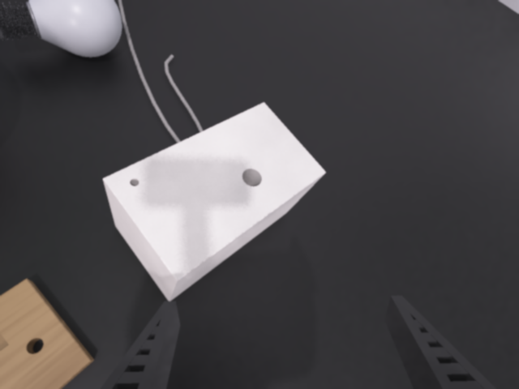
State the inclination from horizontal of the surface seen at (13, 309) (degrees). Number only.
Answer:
0
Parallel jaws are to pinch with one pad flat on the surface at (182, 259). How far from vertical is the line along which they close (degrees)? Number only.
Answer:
0
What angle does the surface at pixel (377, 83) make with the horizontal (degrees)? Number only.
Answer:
0
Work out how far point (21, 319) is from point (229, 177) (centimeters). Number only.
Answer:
14
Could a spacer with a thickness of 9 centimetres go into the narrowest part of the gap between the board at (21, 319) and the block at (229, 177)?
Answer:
nope
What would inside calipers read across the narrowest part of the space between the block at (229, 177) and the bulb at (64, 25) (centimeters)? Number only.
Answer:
13
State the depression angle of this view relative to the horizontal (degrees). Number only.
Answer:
58
